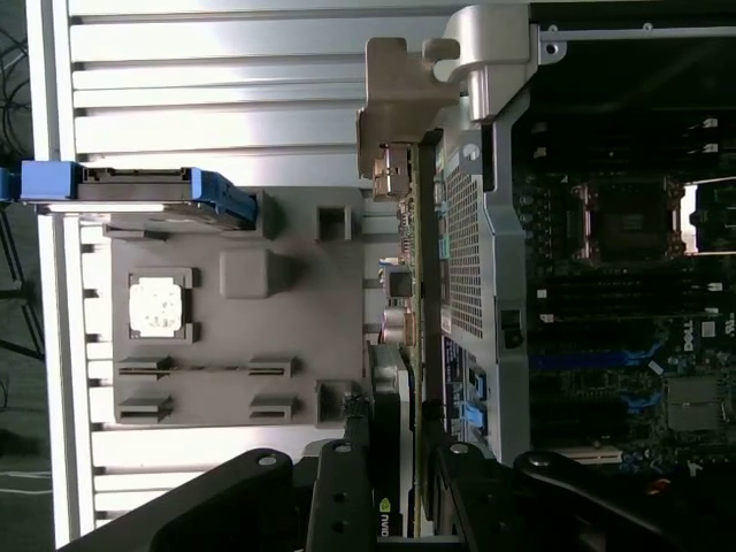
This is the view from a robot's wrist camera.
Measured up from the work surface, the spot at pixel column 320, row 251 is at 0.0 cm.
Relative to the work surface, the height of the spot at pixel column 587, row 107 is 1.7 cm.
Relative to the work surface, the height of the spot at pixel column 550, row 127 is 1.6 cm.
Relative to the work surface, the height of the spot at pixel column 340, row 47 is 0.0 cm.
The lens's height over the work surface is 39.8 cm.
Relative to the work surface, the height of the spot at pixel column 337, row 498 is 31.2 cm.
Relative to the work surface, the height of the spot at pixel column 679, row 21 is 16.0 cm.
